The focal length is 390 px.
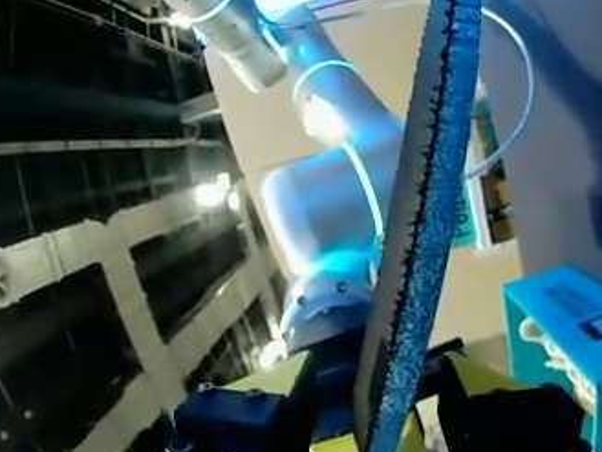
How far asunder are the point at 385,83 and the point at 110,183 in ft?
15.228

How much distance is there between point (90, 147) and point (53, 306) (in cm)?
222.0

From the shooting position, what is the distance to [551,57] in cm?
45.7

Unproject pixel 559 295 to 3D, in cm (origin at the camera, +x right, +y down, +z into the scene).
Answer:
(38.2, 11.2, 48.3)

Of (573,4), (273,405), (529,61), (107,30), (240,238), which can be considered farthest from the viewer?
(240,238)

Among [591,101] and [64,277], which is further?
[64,277]

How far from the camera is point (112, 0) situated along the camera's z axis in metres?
5.127

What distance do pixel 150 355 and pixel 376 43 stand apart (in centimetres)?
532.2

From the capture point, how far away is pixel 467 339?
2479 millimetres

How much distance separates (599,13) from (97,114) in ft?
19.662

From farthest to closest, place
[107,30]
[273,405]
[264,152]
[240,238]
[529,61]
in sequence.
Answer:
[240,238], [107,30], [264,152], [529,61], [273,405]

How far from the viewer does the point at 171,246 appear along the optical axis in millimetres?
6196

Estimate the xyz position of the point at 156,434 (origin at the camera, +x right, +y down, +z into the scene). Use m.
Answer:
(-2.351, 3.135, 5.027)

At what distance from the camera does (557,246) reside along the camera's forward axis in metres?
0.622

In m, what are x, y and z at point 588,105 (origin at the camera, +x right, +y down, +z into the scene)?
(0.378, -0.163, 0.395)

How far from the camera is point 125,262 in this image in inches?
209.27

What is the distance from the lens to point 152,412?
5.112 meters

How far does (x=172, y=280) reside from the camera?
20.108 feet

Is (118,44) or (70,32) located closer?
(70,32)

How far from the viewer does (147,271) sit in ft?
18.546

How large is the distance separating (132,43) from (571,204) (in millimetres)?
6903

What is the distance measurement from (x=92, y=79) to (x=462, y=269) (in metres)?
5.563

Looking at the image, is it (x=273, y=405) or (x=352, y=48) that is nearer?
(x=273, y=405)
